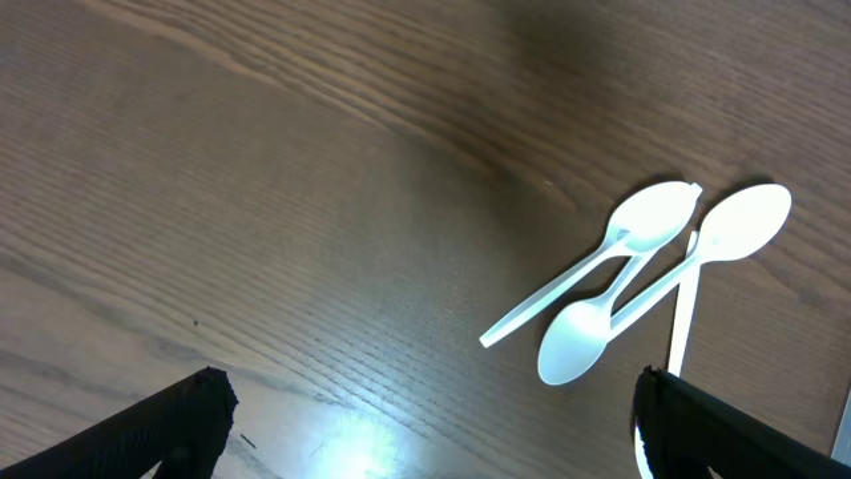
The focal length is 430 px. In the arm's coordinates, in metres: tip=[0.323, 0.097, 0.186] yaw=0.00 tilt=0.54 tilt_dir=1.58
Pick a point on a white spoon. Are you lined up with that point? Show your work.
White spoon: pixel (652, 217)
Going straight down, the gripper lands at: (427, 314)
Gap right in the image: about 0.150 m
Gap up in the image: about 0.066 m
Image right, in the arm's axes = (cos(yaw), sin(yaw)) = (cos(0.00), sin(0.00)) = (1.000, 0.000)
Image up, in the arm's axes = (-sin(yaw), cos(yaw)) = (0.000, 1.000)
Move = gap right * image right + gap up * image up = 0.150 * (1.000, 0.000) + 0.066 * (0.000, 1.000) = (0.150, 0.066) m
Goal = tip + move = (0.323, 0.097) + (0.150, 0.066) = (0.473, 0.163) m
Distance to move = sqrt(0.150^2 + 0.066^2) = 0.164 m
Lined up (within 0.02 m)? 0.164 >= 0.02, so no
